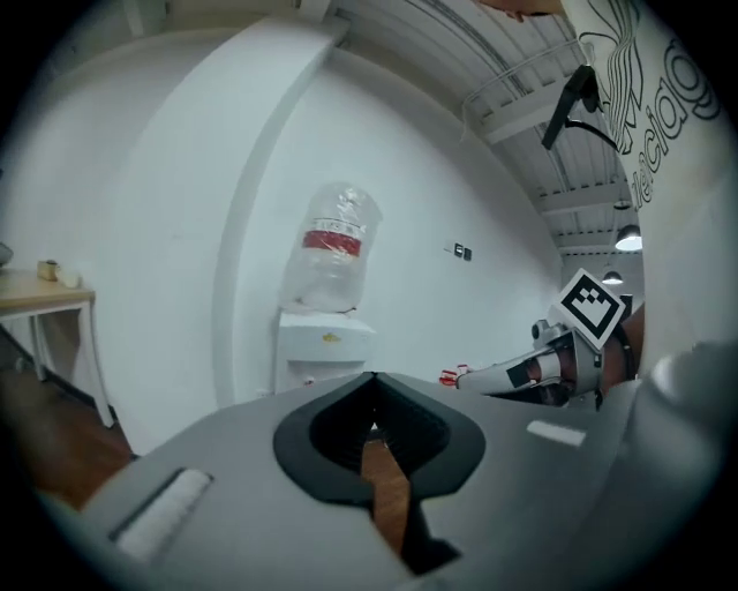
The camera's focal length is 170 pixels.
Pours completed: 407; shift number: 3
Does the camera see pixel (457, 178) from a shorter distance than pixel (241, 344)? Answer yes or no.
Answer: No
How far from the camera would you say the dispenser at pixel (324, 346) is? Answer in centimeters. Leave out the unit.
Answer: 47.9
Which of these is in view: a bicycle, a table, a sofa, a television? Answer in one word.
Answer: Table
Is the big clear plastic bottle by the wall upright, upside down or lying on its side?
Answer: Upside down
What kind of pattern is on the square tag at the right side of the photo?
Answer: It has a black-and-white blocky pattern with a thick black border.
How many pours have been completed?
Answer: 407 pours have been completed.
